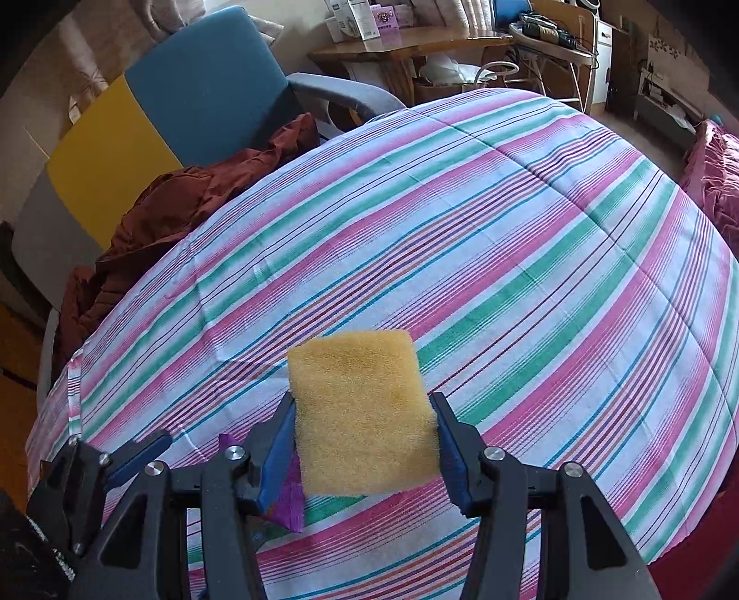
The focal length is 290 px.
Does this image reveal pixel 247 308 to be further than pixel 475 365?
Yes

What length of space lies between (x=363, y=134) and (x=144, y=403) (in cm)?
38.6

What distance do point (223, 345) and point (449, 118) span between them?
13.84 inches

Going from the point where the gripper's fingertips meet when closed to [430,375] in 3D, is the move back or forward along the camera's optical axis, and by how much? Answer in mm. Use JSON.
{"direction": "forward", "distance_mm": 31}

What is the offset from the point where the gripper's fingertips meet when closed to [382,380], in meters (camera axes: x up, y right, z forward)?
(0.015, 0.006, -0.026)

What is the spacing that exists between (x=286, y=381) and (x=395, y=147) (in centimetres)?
25.7

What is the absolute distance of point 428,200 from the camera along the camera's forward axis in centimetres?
21.6

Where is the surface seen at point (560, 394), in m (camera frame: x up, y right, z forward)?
(-0.042, 0.114, 0.131)

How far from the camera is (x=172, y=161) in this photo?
56.2 centimetres

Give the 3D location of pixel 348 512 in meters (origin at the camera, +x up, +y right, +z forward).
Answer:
(-0.110, -0.008, 0.137)

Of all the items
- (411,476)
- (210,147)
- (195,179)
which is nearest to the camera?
(411,476)

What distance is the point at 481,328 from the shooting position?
16.3cm

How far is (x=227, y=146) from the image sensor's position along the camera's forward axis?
616 millimetres

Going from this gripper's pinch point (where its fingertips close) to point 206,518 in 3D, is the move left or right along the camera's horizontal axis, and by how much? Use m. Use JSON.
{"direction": "left", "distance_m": 0.038}

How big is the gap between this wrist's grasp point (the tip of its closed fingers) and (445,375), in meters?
0.06

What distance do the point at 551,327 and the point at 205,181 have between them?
1.649 feet

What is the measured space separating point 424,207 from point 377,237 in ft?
0.15

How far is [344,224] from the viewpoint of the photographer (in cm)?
22.8

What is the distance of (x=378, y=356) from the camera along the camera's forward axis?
0.355ft

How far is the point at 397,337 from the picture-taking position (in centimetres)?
11.3

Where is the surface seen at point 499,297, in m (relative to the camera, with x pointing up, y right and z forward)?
(0.016, 0.088, 0.168)

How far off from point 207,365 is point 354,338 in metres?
0.16

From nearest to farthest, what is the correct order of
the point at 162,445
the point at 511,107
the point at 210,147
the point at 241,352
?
the point at 162,445 → the point at 241,352 → the point at 511,107 → the point at 210,147

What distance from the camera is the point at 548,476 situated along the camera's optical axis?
0.06m

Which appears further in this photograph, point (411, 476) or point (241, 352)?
point (241, 352)

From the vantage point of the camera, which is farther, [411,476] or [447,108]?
[447,108]

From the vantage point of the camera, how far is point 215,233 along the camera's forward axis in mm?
280
